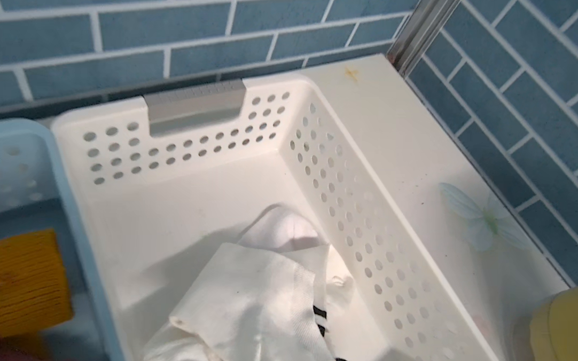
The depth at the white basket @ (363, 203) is 28.9 cm.
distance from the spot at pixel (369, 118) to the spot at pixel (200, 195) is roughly 23.6 cm
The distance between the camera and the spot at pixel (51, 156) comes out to 20.4 cm.
